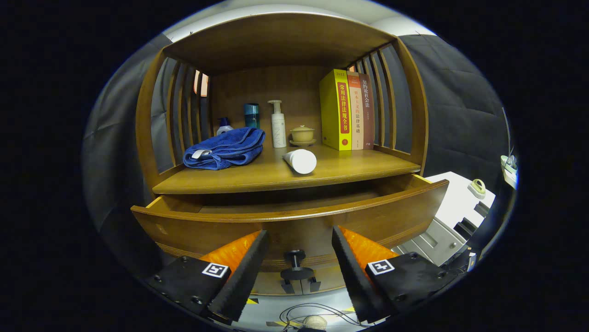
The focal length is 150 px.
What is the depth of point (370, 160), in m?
0.30
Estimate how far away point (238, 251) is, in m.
0.10
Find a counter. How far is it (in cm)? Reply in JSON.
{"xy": [359, 168], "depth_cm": 25.8}
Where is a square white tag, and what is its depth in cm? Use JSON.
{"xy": [216, 270], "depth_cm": 6.1}
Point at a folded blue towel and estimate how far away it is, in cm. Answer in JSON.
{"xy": [225, 148], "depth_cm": 29.2}
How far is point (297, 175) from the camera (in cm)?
23.9
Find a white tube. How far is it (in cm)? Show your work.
Position in the image: (300, 161)
Edge pixels: (292, 150), (312, 170)
Size in the image = √((312 - 292)² + (170 - 150)²) = 28 px
True size ≈ 4.6 cm
Depth = focal length · true size / size in the image = 150 · 4.6 / 28 = 24.6 cm
